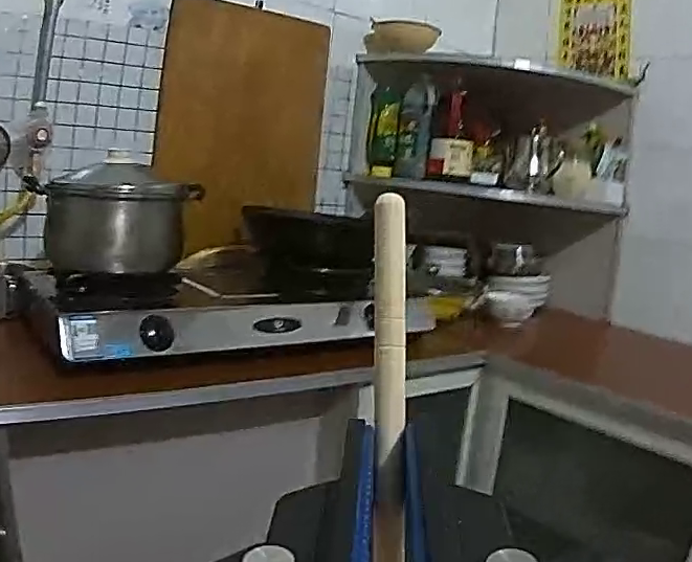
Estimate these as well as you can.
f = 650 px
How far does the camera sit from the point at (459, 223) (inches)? around 71.7 inches
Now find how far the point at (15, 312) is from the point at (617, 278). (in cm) around 145.0 centimetres
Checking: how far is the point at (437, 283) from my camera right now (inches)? around 60.6 inches
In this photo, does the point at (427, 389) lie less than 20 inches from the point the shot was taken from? no
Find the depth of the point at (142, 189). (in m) around 0.970 metres
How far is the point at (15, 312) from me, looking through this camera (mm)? around 1109 millimetres
